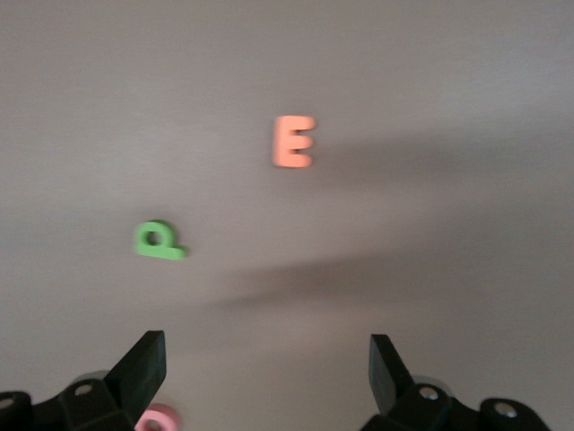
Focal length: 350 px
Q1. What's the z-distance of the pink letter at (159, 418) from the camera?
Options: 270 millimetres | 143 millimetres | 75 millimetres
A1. 270 millimetres

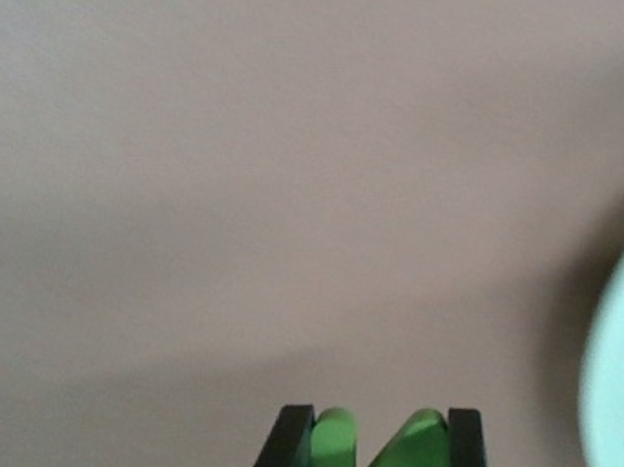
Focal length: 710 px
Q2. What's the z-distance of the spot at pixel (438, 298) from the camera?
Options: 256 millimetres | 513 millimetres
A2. 256 millimetres

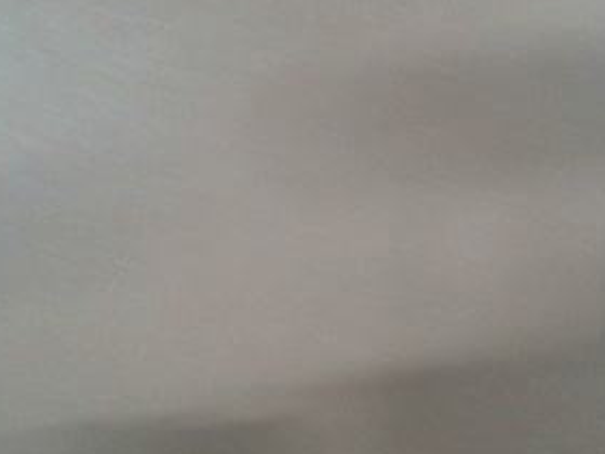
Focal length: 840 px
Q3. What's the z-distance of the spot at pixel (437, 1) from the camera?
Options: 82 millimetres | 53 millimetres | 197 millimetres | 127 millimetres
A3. 197 millimetres

